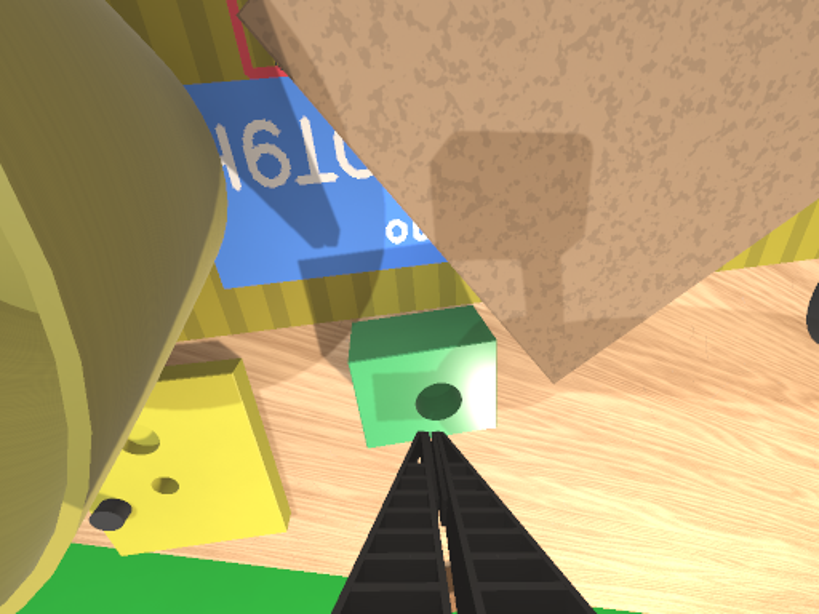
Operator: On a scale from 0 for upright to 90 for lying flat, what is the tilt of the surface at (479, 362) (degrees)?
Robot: 90
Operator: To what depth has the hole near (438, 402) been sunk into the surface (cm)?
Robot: 1.6
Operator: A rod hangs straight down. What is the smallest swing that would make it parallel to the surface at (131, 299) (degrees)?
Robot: 11
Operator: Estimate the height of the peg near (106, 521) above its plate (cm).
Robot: 0.7
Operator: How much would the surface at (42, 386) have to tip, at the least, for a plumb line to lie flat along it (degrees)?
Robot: 13
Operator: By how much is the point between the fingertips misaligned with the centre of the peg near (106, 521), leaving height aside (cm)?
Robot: 18.4
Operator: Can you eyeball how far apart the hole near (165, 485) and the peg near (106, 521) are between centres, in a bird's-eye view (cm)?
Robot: 3.2
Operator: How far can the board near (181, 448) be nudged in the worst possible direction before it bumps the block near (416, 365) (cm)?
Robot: 5.8
